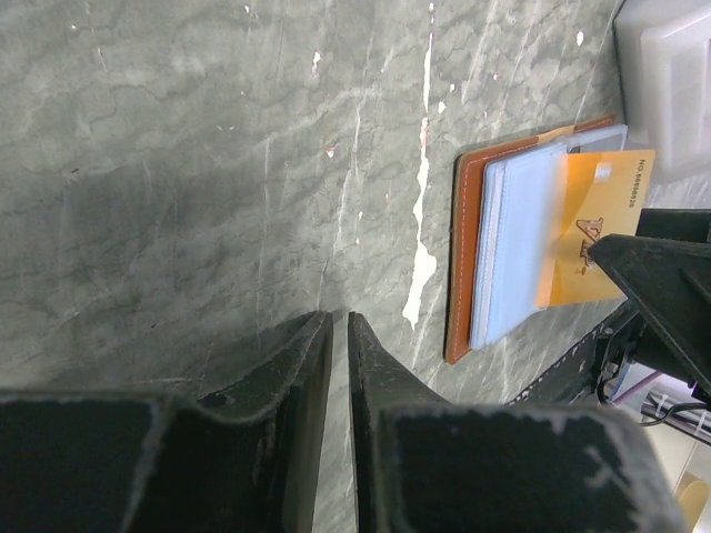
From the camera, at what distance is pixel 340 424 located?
6.99 inches

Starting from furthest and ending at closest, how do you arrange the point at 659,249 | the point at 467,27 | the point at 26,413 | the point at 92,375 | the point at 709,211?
the point at 709,211, the point at 659,249, the point at 467,27, the point at 92,375, the point at 26,413

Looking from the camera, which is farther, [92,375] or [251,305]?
[251,305]

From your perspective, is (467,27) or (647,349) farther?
(647,349)

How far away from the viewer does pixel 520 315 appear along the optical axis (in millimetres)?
237

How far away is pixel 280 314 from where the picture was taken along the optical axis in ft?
0.454

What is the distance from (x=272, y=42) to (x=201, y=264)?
0.060m

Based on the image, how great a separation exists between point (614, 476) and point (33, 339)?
10.9 cm

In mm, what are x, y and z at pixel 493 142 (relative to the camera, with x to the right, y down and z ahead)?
(61, -56, 190)

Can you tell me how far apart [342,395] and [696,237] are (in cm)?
20.1

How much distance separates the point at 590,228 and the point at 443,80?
4.92 inches

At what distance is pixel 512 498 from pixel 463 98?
0.532ft

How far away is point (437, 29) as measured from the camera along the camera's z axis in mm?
147

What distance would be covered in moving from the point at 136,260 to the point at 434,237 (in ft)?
0.383

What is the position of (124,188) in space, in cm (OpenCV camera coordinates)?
(-5.1, -1.8, 9.7)

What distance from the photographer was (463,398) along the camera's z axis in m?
0.249

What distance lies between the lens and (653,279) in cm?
18.9

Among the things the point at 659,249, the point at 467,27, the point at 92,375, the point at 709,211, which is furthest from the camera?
the point at 709,211

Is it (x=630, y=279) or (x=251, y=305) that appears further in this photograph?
(x=630, y=279)

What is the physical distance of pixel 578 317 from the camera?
345mm

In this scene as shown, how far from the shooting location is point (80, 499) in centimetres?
3.0

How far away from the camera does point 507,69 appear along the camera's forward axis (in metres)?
0.181

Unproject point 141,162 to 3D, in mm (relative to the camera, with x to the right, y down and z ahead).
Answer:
(-48, -24, 98)
